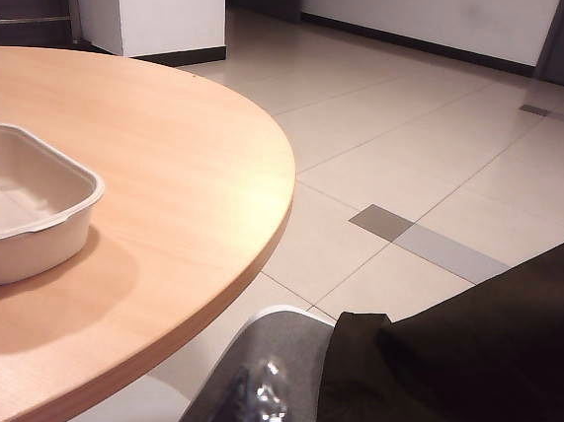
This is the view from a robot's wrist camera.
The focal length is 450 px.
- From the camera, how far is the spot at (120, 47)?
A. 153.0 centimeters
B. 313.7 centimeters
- B.
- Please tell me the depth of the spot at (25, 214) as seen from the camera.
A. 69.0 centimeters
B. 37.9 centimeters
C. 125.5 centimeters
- B.
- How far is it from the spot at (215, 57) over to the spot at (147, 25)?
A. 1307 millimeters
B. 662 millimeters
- B.
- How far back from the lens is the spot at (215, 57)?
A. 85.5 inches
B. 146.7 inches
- B.
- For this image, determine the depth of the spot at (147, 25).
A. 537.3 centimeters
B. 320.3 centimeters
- B.
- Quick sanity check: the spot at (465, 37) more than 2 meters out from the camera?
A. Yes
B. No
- A.
